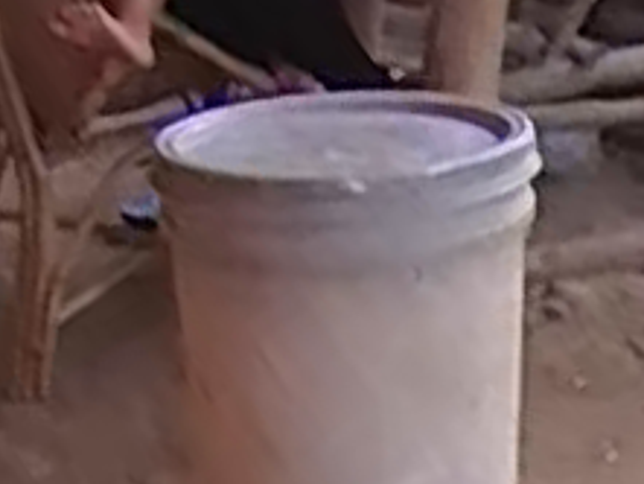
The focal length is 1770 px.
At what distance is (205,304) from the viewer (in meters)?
1.328

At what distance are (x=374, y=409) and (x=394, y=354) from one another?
4.9 centimetres

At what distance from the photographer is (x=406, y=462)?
136.2 centimetres

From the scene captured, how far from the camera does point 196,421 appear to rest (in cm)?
147.1

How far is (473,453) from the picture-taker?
4.557 ft

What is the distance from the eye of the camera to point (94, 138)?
2.063 m

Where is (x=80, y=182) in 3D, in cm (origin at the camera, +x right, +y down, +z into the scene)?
(-29.5, -7.2, 217.2)

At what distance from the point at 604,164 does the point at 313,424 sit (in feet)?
4.455

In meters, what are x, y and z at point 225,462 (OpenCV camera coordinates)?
(-0.080, 0.183, 1.468)

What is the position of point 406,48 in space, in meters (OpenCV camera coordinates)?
(0.130, -0.295, 2.729)

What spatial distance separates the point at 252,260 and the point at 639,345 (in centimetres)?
77.3

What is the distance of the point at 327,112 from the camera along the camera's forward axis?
1.533 metres

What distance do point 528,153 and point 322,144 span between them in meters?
0.215

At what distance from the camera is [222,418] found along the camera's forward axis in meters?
1.429

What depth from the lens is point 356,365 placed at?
133.9 centimetres

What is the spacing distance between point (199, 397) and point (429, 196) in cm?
27.1

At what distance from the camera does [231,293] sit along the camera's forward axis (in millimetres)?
1314
